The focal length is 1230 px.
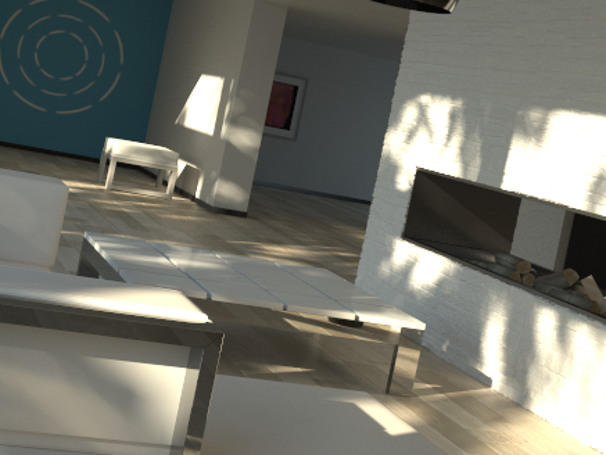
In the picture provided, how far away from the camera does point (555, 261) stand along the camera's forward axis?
9157 mm

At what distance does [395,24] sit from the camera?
1056 centimetres

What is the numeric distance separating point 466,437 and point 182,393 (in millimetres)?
2472

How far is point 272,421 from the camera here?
2.76m

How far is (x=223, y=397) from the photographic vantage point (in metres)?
2.89

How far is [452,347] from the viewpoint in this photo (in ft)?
19.8

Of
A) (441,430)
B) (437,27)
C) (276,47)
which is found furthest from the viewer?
(276,47)

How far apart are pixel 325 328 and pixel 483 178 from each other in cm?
147

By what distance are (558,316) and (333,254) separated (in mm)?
4603

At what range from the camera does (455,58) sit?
6.47m

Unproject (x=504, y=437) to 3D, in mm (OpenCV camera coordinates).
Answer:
(760, 790, 4689)

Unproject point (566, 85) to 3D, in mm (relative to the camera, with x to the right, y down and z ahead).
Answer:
(1162, -626, 5363)

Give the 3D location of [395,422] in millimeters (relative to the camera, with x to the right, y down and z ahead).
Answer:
(224, 465, 2981)

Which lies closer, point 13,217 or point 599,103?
point 13,217

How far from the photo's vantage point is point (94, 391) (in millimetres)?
2243

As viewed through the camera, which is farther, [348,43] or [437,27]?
[348,43]

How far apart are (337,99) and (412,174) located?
9.42 meters

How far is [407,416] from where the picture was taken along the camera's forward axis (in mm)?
4711

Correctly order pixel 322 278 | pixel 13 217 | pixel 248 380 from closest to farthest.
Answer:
1. pixel 248 380
2. pixel 13 217
3. pixel 322 278

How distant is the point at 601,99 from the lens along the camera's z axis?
5088 mm

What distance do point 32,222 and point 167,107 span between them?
9.46 metres

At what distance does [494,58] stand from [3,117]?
8802 mm

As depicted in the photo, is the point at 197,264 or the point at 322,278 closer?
the point at 197,264
